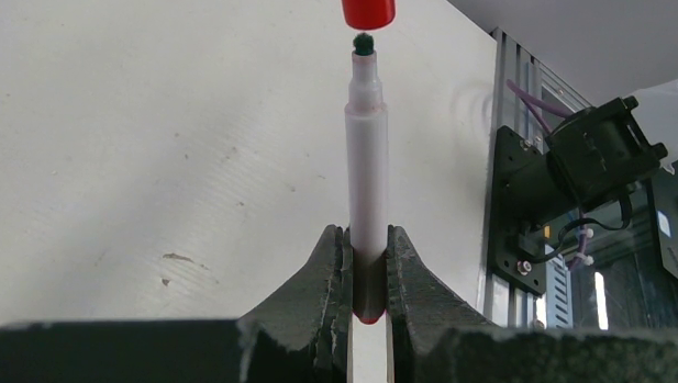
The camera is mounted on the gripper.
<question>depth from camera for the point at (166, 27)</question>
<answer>Estimated at 14.1 in.</answer>
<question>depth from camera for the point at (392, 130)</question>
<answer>Estimated at 17.3 in.</answer>
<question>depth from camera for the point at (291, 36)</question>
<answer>Estimated at 16.7 in.</answer>
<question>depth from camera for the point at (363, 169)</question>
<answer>Estimated at 3.9 in.</answer>
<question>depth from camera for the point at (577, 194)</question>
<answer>Estimated at 16.1 in.</answer>
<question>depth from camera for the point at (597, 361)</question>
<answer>Estimated at 1.2 in.</answer>
